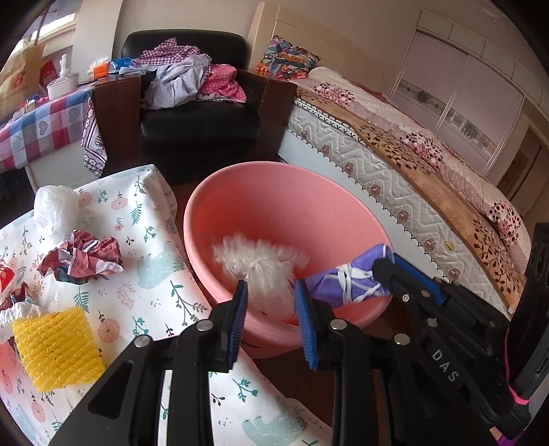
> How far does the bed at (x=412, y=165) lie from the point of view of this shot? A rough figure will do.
About 0.64 m
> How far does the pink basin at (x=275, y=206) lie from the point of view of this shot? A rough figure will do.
About 0.30 m
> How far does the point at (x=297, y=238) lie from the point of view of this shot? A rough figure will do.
About 0.34 m
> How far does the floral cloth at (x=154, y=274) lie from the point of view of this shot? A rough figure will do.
About 0.16 m
